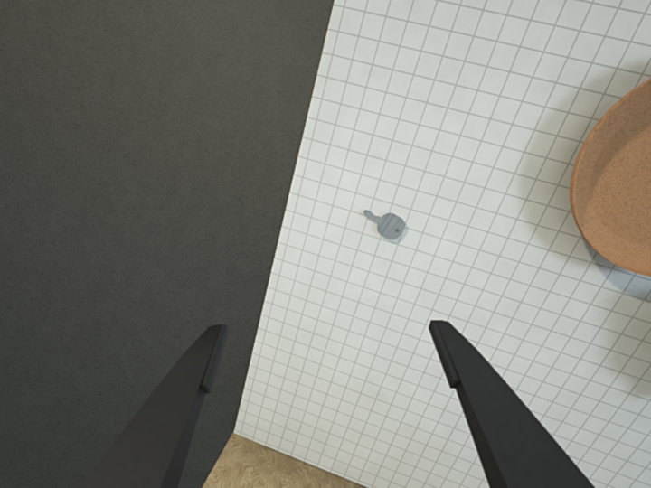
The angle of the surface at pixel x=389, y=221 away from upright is 90°.
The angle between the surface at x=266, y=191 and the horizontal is 0°.
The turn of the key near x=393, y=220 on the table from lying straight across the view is 28°.
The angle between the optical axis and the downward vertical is 18°.
